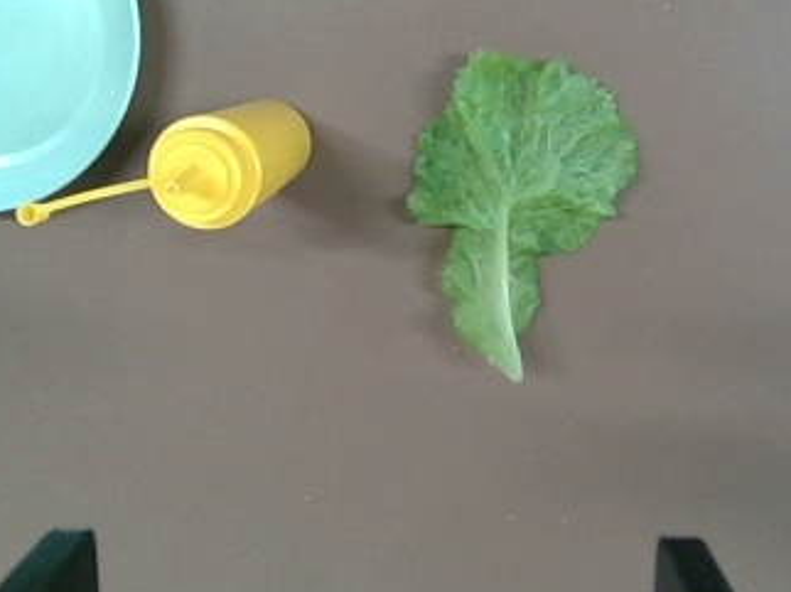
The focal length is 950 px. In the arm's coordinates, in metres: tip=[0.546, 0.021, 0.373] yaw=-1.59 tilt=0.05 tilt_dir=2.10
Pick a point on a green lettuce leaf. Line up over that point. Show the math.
Green lettuce leaf: at (526, 160)
Where the gripper would land: (451, 227)
Error right in the picture ~ 0.041 m
Error up in the picture ~ 0.037 m
Picture right, in the arm's axes = (cos(yaw), sin(yaw)) = (cos(-1.59), sin(-1.59)) = (-0.019, -1.000)
Picture up, in the arm's axes = (-sin(yaw), cos(yaw)) = (1.000, -0.019)
Move = error right * picture right + error up * picture up = 0.041 * (-0.019, -1.000) + 0.037 * (1.000, -0.019) = (0.036, -0.042) m
New position = tip + move = (0.546, 0.021) + (0.036, -0.042) = (0.582, -0.021) m
Length of the move = sqrt(0.036**2 + (-0.042)**2) = 0.055 m
Lined up to begin with (within 0.02 m)? 0.055 >= 0.02, so no
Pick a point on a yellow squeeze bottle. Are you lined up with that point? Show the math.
Yellow squeeze bottle: at (214, 165)
Where the gripper would land: (451, 227)
Error right in the picture ~ -0.089 m
Error up in the picture ~ 0.048 m
Picture right, in the arm's axes = (cos(yaw), sin(yaw)) = (cos(-1.59), sin(-1.59)) = (-0.019, -1.000)
Picture up, in the arm's axes = (-sin(yaw), cos(yaw)) = (1.000, -0.019)
Move = error right * picture right + error up * picture up = -0.089 * (-0.019, -1.000) + 0.048 * (1.000, -0.019) = (0.050, 0.088) m
New position = tip + move = (0.546, 0.021) + (0.050, 0.088) = (0.596, 0.109) m
Length of the move = sqrt(0.050**2 + 0.088**2) = 0.101 m
Lined up (within 0.02 m)? 0.101 >= 0.02, so no
